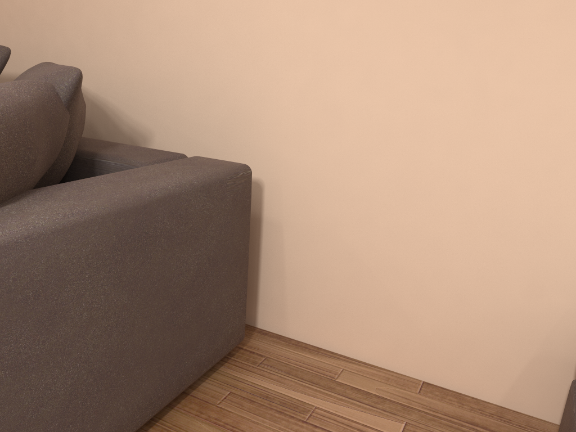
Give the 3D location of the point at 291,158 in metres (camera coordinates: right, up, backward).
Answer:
(0.01, 0.22, -1.90)

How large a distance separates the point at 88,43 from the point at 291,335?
1.57 metres

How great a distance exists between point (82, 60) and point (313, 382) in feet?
5.67

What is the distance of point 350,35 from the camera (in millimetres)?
1692

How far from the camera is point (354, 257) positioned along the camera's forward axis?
1.88 meters

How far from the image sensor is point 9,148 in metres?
1.06

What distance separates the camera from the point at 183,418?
5.20 ft

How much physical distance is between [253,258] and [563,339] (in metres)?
1.16

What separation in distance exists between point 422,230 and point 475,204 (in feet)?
0.65

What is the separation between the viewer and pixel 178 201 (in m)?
1.40

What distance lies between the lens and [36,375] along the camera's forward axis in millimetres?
1065

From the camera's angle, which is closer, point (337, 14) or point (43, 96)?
point (43, 96)

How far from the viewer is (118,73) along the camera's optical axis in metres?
2.19

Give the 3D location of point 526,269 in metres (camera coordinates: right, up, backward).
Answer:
(0.77, -0.17, -1.61)

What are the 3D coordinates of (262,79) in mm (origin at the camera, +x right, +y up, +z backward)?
(-94, 514, -1879)

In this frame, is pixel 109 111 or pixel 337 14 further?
pixel 109 111

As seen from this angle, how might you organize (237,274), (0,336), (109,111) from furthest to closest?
(109,111) > (237,274) > (0,336)

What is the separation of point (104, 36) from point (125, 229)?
1315 mm

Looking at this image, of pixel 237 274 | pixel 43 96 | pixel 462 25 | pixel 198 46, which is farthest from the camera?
pixel 198 46

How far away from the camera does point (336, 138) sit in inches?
70.9

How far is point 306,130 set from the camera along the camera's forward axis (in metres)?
1.85

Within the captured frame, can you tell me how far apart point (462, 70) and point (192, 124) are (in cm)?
108

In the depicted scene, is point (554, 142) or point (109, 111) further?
point (109, 111)
